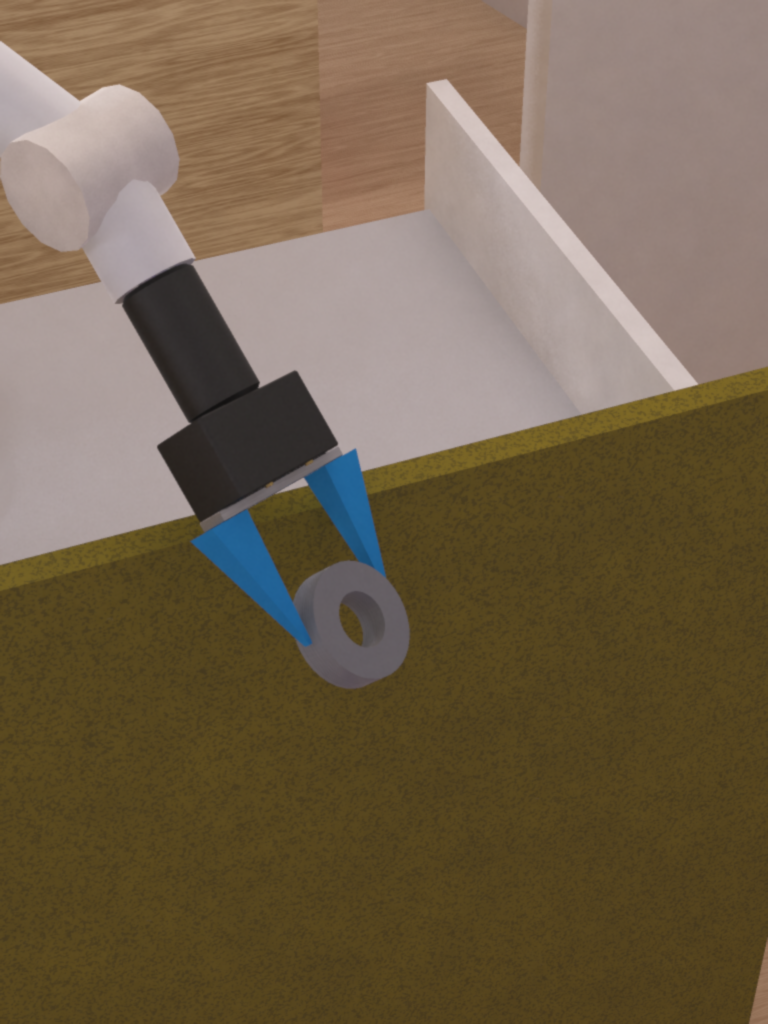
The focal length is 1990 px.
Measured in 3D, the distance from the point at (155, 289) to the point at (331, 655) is 21.4 cm.
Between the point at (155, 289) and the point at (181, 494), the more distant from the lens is the point at (181, 494).
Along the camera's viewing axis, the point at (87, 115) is 105.3 cm out.
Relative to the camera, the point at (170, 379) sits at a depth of 106.5 cm.
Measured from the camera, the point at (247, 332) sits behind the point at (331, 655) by 69.8 cm.
